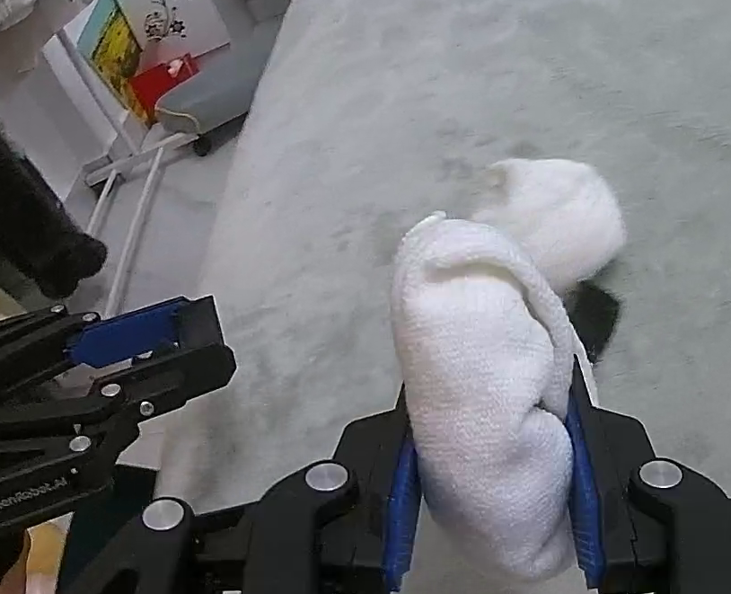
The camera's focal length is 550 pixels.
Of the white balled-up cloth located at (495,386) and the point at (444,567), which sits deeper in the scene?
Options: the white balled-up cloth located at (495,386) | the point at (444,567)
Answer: the point at (444,567)
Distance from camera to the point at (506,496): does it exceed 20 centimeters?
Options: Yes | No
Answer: No
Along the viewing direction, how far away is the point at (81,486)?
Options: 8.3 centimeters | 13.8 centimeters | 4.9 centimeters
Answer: 13.8 centimeters
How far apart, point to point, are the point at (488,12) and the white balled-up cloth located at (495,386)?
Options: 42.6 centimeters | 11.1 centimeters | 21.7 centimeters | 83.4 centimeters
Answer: 42.6 centimeters
